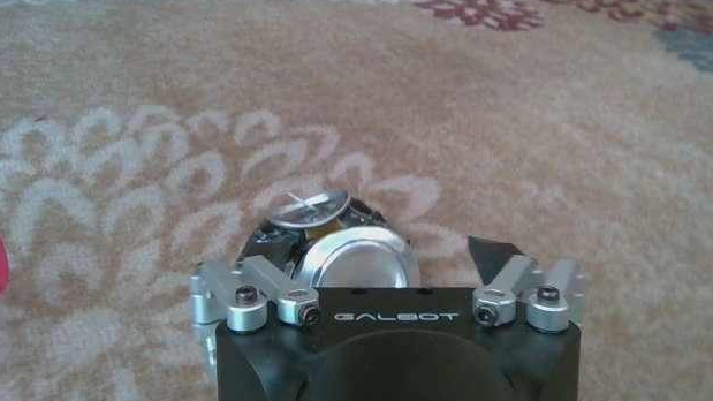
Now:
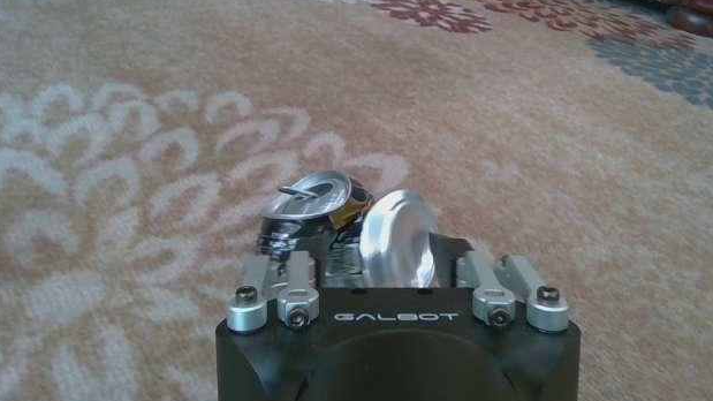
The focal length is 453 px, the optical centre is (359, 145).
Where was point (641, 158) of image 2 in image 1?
[710, 174]
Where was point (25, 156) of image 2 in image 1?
[62, 185]
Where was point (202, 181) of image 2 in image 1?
[224, 210]
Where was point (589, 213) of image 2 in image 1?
[640, 244]
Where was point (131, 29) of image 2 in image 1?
[172, 45]
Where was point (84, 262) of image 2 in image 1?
[105, 299]
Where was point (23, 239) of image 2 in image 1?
[52, 274]
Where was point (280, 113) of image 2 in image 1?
[309, 132]
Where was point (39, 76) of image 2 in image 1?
[82, 100]
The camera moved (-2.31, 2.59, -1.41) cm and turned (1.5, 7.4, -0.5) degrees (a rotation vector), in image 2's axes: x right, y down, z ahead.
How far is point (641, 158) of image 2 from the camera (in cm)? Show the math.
Same point in image 1: (710, 174)
Lens distortion: small
With the camera's turn undone = (710, 174) rotated by (-1.5, -7.4, 0.5) degrees = (625, 186)
Disparity in y = 186 - 158 = 28 px
Pixels from centre = 186 - 145 = 41 px
Depth = (focal length · move down - pixels from centre · move ahead) / disparity = (453 · 2.59 - 41 · (-1.41)) / 28 = (1173.27 - (-57.81)) / 28 = 1231.08 / 28 = 44.0 cm
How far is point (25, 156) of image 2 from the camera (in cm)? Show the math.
Same point in image 1: (62, 185)
Lens distortion: small
With the camera's turn undone = (62, 185) rotated by (-1.5, -7.4, 0.5) degrees = (-31, 199)
Disparity in x = -31 - 25 = -56 px
Pixels from centre = -31 - 359 = -390 px
Depth = (focal length · move right - pixels from centre · move ahead) / disparity = (453 · (-2.31) - (-390) · (-1.41)) / (-56) = (-1046.43 - 549.9) / (-56) = -1596.33 / (-56) = 28.5 cm
